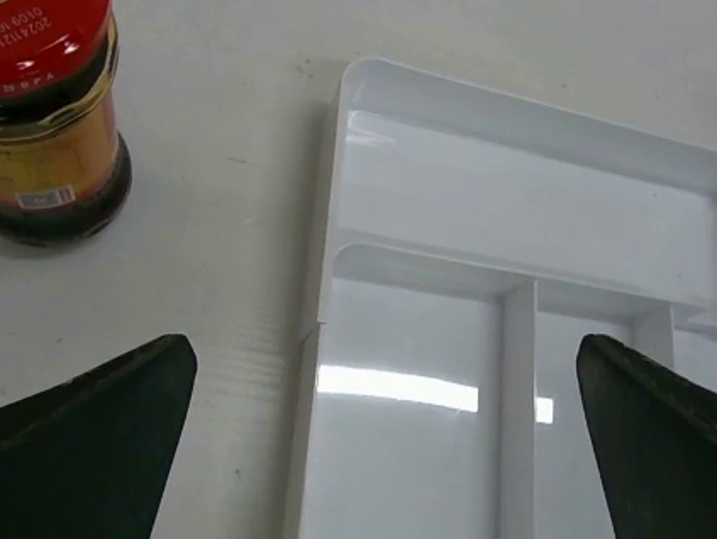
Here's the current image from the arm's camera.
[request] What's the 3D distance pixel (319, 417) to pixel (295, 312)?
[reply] about 5.1 centimetres
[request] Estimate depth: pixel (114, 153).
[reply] about 26.5 centimetres
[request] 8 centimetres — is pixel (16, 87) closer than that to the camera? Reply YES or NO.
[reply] NO
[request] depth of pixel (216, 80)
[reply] about 34.1 centimetres
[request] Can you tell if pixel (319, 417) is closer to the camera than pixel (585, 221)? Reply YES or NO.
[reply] YES
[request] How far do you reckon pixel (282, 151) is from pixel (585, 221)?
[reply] about 17.6 centimetres
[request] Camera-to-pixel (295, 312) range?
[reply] about 31.5 centimetres
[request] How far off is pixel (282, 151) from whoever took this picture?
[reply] about 33.9 centimetres
